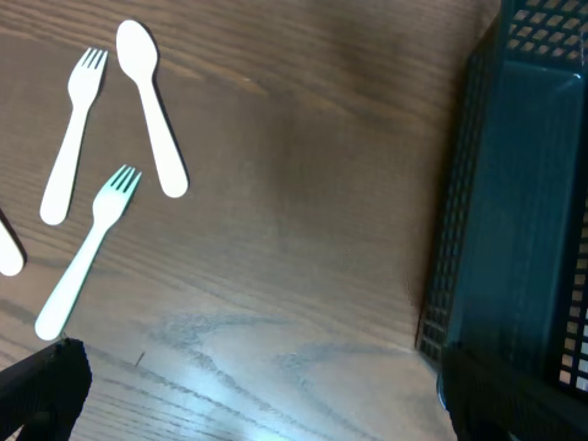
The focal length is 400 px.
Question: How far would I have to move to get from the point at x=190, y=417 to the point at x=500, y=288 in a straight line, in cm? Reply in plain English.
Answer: The point at x=190, y=417 and the point at x=500, y=288 are 27.1 cm apart.

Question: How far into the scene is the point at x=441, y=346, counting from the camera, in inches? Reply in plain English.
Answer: The point at x=441, y=346 has a depth from the camera of 10.4 in.

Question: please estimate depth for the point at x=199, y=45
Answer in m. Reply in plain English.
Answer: The point at x=199, y=45 sits 0.347 m from the camera.

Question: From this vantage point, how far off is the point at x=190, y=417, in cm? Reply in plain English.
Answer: The point at x=190, y=417 lies at roughly 31.4 cm from the camera.

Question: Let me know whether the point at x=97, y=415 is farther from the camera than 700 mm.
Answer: no

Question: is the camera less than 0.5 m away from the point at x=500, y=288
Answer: yes

